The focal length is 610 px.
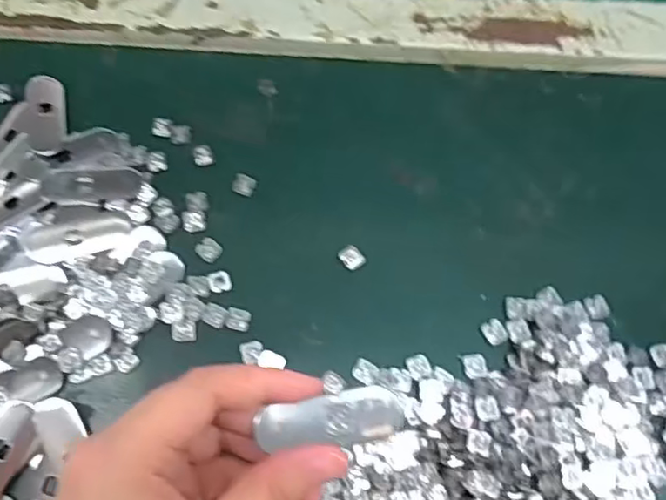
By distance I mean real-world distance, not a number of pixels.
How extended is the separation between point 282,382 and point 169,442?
0.146ft

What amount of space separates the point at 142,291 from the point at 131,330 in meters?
0.020

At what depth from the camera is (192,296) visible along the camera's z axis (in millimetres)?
292

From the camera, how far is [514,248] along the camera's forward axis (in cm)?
32.4

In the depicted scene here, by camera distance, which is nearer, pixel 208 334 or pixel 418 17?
pixel 208 334

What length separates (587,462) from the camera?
0.287m

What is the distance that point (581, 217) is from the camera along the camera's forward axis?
0.335 m

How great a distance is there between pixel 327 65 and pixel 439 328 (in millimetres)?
156

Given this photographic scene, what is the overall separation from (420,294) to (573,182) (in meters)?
0.104

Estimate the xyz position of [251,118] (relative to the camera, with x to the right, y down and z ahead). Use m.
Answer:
(-0.045, -0.071, 0.329)

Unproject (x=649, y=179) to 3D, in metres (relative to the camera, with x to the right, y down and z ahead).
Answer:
(0.164, -0.036, 0.349)

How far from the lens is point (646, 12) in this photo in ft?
1.263

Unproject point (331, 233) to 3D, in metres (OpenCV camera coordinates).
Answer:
(-0.002, -0.008, 0.313)

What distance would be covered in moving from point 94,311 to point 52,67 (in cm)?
14.5

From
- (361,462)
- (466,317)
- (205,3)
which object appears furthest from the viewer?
(205,3)

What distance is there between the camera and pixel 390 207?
32.3 cm

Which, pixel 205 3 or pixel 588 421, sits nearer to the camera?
pixel 588 421

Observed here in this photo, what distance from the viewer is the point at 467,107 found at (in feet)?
1.136

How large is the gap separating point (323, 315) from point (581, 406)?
12.4cm

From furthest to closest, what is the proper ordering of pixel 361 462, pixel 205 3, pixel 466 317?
pixel 205 3
pixel 466 317
pixel 361 462

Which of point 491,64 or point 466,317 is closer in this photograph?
point 466,317

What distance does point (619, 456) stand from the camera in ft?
0.959

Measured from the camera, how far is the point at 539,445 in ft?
0.932
